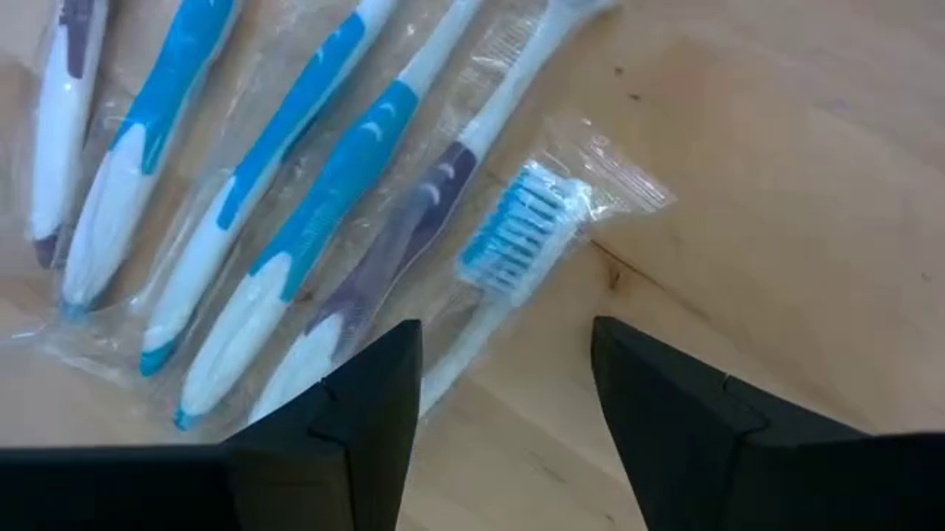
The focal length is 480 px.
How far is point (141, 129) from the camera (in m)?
0.126
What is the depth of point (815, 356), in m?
0.104
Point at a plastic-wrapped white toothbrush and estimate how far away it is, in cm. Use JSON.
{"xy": [70, 71], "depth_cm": 12.9}
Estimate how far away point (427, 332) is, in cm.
12.4
